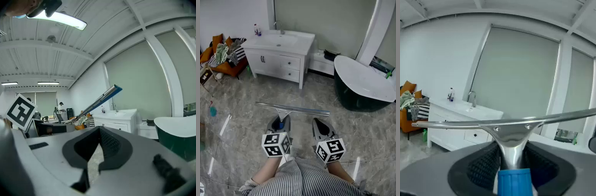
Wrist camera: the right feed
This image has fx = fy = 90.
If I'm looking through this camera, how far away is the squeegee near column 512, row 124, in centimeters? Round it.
Maybe 11 cm.

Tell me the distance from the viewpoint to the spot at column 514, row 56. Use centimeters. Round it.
Estimated at 167 cm.

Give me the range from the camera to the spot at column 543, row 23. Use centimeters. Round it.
I'd say 140 cm.

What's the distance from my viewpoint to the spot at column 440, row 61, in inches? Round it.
Somewhere near 68 in.

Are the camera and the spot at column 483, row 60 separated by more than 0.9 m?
yes

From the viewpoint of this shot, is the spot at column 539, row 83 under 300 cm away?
yes

